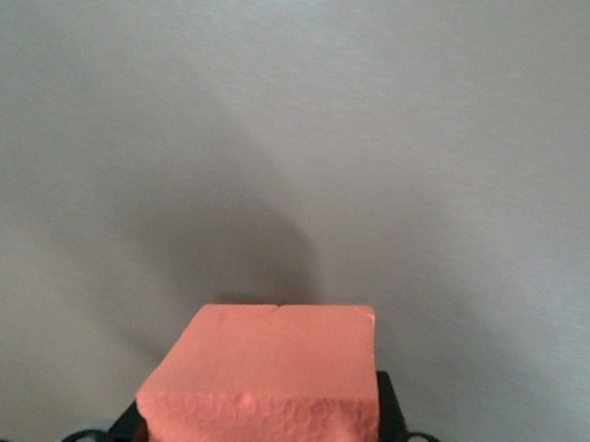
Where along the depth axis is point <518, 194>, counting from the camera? Maybe 200 mm.
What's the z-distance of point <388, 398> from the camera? Approximately 139 mm.
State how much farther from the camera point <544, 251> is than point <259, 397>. Roughly 83 mm.
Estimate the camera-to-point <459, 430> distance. Roughly 218 mm.
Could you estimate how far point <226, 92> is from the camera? 199 mm from the camera.
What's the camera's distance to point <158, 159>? That's 205 mm.
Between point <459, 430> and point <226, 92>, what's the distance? Estimated: 171 mm.
